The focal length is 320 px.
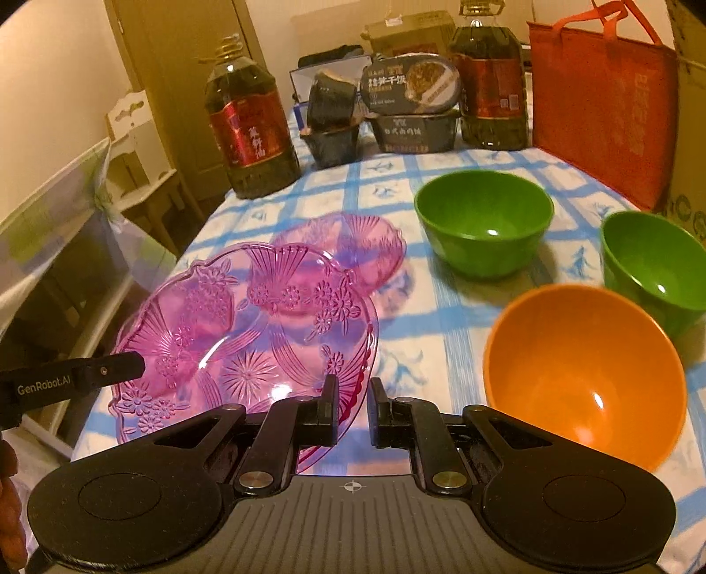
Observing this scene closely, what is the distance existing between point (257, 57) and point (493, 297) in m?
1.963

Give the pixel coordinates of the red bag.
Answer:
[605, 97]

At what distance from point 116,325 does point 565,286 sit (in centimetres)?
106.7

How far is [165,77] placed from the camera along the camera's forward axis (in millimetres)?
1468

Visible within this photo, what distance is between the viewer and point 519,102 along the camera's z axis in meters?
0.519

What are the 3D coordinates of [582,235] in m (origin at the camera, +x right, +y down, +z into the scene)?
(0.303, -0.092, 0.352)

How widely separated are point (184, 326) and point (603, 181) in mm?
656

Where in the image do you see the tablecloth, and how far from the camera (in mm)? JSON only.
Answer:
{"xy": [441, 327], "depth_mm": 307}

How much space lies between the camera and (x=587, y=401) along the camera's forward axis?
0.670 ft

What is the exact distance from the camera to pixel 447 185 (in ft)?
1.204

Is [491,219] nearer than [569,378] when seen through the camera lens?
No

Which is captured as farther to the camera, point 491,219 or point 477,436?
point 491,219

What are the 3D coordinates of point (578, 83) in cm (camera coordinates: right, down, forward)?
(39.6, -38.9, 37.5)

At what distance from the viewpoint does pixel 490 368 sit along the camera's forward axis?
0.184 metres

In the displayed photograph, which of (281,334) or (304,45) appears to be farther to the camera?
(304,45)

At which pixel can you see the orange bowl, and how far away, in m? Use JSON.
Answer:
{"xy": [587, 375], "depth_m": 0.211}

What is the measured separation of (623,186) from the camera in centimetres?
39.5

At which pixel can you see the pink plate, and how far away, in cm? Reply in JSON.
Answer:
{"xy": [247, 336], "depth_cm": 21.3}

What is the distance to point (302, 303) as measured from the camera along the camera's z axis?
0.676ft

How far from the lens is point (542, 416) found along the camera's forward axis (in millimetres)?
210

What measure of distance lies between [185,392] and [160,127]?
5.991ft
